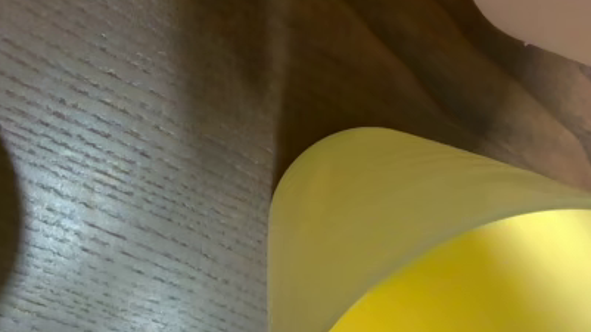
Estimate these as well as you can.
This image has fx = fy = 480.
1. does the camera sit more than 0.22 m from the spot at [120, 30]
no
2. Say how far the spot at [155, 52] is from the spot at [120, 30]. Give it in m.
0.010 m
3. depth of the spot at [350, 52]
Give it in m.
0.138 m
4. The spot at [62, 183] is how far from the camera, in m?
0.134 m
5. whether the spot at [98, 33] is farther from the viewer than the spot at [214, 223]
no
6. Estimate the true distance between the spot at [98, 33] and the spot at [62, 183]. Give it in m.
0.043 m
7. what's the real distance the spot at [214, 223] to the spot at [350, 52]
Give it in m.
0.064 m
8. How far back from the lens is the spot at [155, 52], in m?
0.128 m
